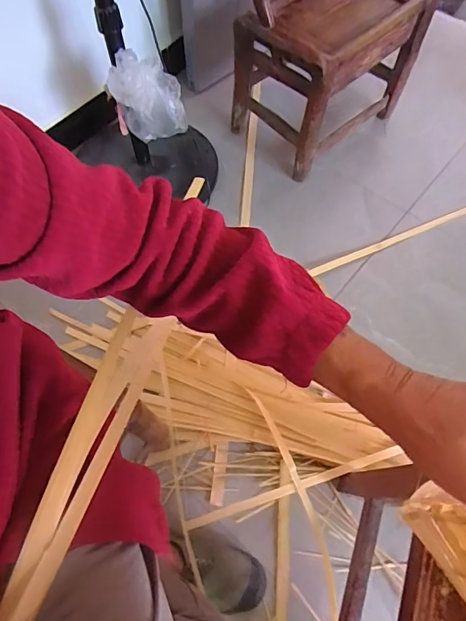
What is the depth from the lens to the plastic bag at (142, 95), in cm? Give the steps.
Opposite edges: (147, 57), (147, 143)
True size parallel to the image plane ≈ 18.3 cm
Size in the image = 143 - 57 = 86 px
Focal length ≈ 420 px
Depth = focal length * true size / size in the image = 420 * 18.3 / 86 = 89.4 cm
